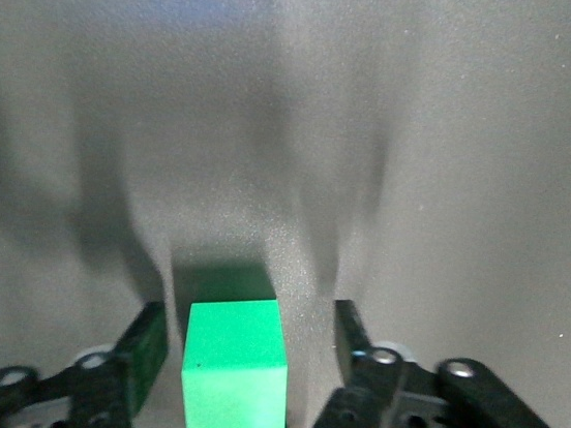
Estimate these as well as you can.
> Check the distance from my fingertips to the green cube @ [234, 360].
Approximately 1.4 inches.
